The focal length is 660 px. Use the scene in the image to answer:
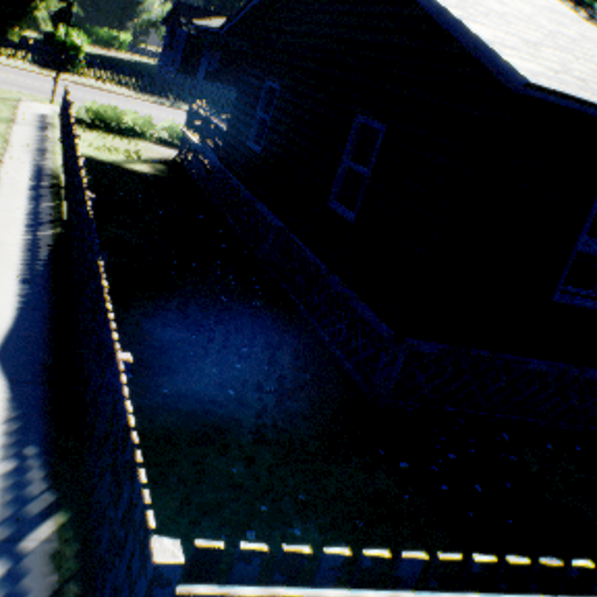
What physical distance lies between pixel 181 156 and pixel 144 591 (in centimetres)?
1980

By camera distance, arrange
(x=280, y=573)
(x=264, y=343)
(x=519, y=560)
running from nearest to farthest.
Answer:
(x=280, y=573) < (x=519, y=560) < (x=264, y=343)

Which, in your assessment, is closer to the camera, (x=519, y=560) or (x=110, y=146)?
(x=519, y=560)

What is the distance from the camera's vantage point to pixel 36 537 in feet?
16.8

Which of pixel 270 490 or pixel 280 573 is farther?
pixel 270 490

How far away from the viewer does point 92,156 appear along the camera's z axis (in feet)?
60.2

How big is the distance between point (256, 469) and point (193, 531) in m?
1.28

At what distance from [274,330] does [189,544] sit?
5.20 metres

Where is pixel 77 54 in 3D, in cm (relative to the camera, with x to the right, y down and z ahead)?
(-1305, -1433, 3628)

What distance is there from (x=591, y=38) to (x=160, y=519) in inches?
368

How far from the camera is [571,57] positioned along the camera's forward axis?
8.48 metres

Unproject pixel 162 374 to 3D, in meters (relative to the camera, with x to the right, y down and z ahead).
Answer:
(-1.73, 0.91, 8.25)

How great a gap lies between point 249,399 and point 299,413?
2.11ft

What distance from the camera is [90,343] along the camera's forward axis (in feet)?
23.2

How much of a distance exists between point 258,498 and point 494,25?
6.18 meters

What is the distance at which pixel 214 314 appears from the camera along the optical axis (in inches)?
415

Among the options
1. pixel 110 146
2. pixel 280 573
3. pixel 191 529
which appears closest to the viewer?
pixel 280 573

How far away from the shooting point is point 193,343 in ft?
30.7

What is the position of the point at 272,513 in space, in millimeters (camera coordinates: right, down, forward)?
(-297, 1976, 6536)

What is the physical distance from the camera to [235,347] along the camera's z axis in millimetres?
9679

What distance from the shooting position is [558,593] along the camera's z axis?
4.58 metres

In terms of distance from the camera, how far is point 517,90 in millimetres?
6850

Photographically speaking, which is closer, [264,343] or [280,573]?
[280,573]
